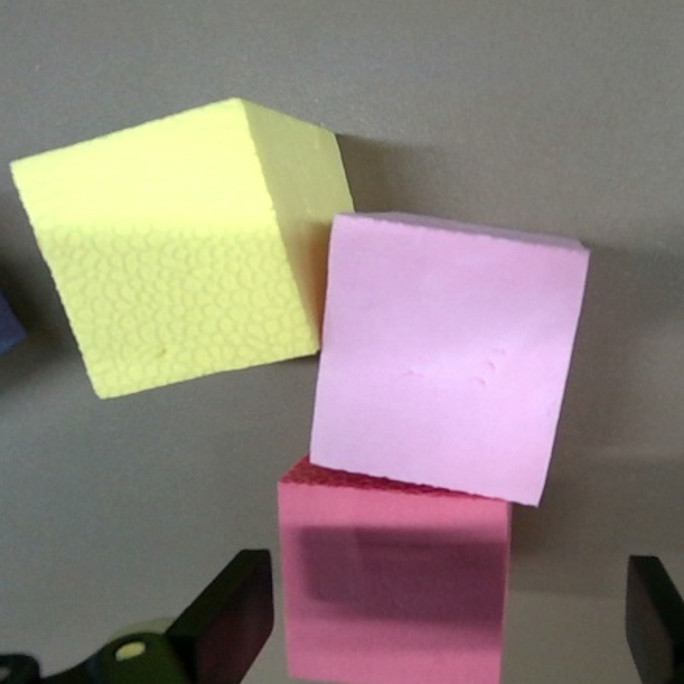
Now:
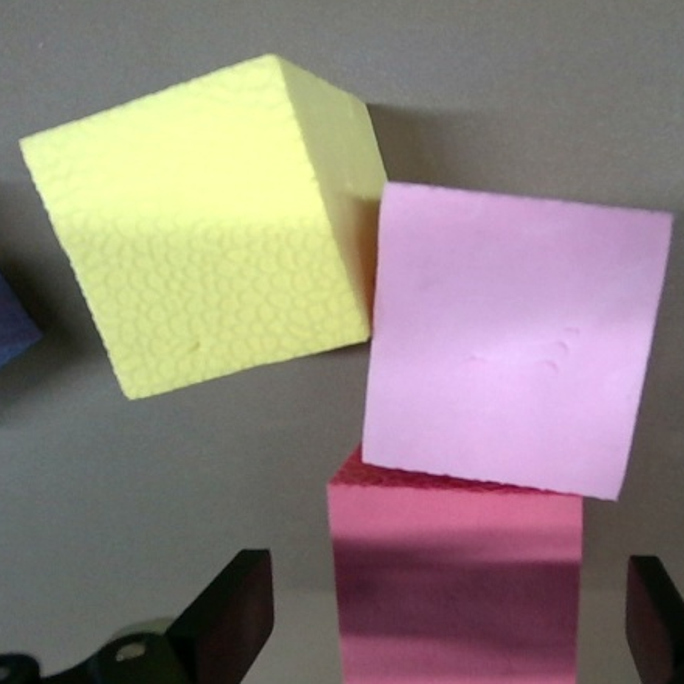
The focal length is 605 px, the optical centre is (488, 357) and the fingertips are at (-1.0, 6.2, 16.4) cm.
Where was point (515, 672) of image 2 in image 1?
[445, 662]
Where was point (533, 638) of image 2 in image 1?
[462, 631]
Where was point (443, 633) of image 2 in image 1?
[380, 623]
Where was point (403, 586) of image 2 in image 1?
[345, 579]
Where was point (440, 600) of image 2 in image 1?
[378, 593]
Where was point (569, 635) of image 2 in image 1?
[494, 630]
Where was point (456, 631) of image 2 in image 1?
[392, 622]
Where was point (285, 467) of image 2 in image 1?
[250, 465]
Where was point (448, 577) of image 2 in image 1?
[386, 572]
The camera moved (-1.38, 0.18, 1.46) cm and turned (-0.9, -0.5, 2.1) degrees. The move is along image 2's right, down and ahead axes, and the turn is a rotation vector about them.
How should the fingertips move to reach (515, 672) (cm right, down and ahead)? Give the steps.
Same point in image 1: (445, 662)
Lens distortion: small
Without the rotation = (445, 662) rotated by (0.9, 0.5, -2.1) degrees = (462, 651)
Parallax in x = 462 - 515 = -53 px
Pixels from centre = 462 - 488 = -26 px
Depth = (focal length · move right - pixels from centre · move ahead) / parallax = (605 · (-1.38) - (-26) · 1.46) / (-53) = (-834.9 - (-37.96)) / (-53) = -796.94 / (-53) = 15.0 cm
Right of the camera = (x - centre x) · depth / focal length = (515 - 488) · 15.0 / 605 = 0.7 cm
Down from the camera = (y - centre y) · depth / focal length = (672 - 357) · 15.0 / 605 = 7.8 cm
Offset = (right, down, depth) - fingertips = (0.7, 7.8, 15.0) - (-1.0, 6.2, 16.4) = (1.7, 1.6, -1.4) cm
Would the fingertips close on that exact spot? maybe
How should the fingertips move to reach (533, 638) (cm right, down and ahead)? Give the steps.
Same point in image 1: (462, 631)
Lens distortion: small
Without the rotation = (462, 631) rotated by (0.9, 0.5, -2.1) degrees = (477, 620)
Parallax in x = 477 - 533 = -56 px
Pixels from centre = 477 - 488 = -11 px
Depth = (focal length · move right - pixels from centre · move ahead) / parallax = (605 · (-1.38) - (-11) · 1.46) / (-56) = (-834.9 - (-16.06)) / (-56) = -818.84 / (-56) = 14.6 cm
Right of the camera = (x - centre x) · depth / focal length = (533 - 488) · 14.6 / 605 = 1.1 cm
Down from the camera = (y - centre y) · depth / focal length = (638 - 357) · 14.6 / 605 = 6.8 cm
Offset = (right, down, depth) - fingertips = (1.1, 6.8, 14.6) - (-1.0, 6.2, 16.4) = (2.1, 0.6, -1.8) cm
Would the fingertips close on that exact spot? maybe
